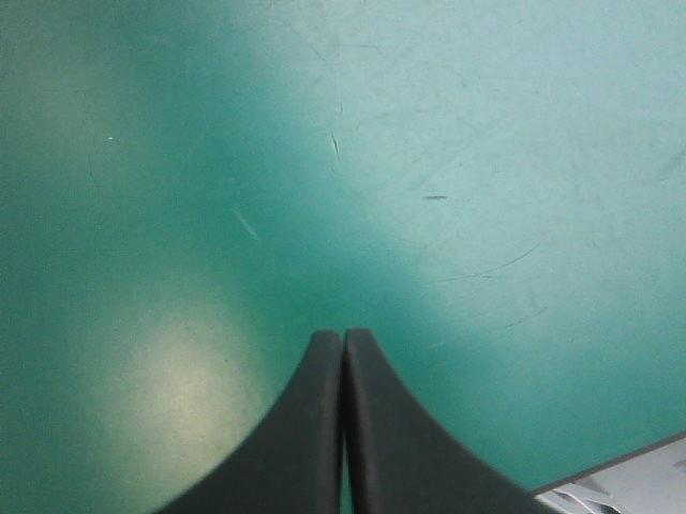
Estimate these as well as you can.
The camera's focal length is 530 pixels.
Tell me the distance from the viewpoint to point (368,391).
about 89 millimetres
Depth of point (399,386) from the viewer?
about 91 millimetres
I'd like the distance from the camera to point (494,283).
about 226 millimetres
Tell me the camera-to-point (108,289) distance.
about 238 millimetres
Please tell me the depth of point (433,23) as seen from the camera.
about 237 millimetres
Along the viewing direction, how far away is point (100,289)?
about 239 millimetres
